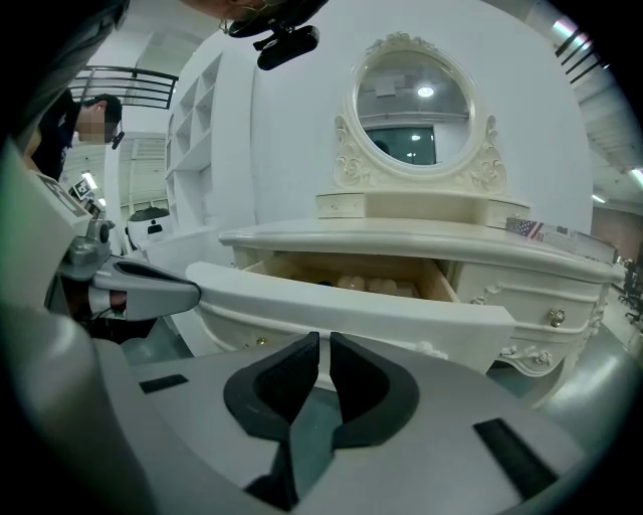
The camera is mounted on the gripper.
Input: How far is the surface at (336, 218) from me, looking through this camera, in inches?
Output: roughly 19.1 inches
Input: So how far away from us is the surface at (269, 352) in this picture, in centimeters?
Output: roughly 7.1 centimeters
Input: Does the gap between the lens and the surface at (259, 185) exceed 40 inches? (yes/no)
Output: no
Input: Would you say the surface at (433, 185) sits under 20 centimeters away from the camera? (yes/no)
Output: no
